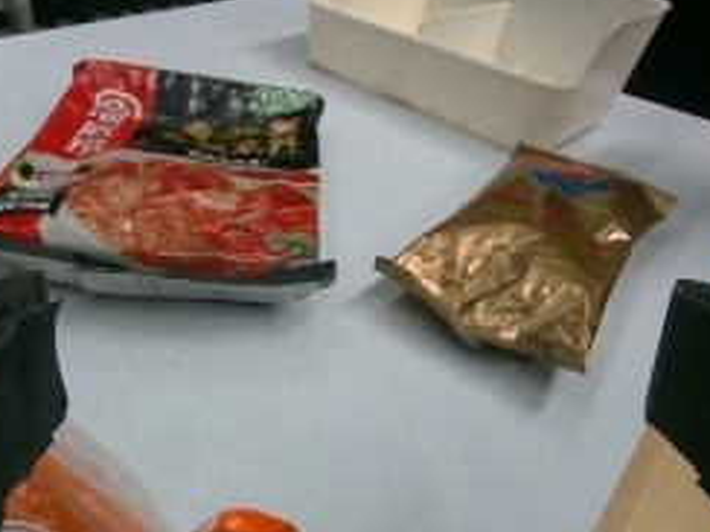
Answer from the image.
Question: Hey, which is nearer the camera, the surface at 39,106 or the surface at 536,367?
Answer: the surface at 536,367

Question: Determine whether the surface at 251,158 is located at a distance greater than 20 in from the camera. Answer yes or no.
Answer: no

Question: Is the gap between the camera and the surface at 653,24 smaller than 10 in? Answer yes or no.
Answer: no

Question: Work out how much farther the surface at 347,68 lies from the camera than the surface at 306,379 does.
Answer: around 9.9 in

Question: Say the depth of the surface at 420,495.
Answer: around 8.1 in

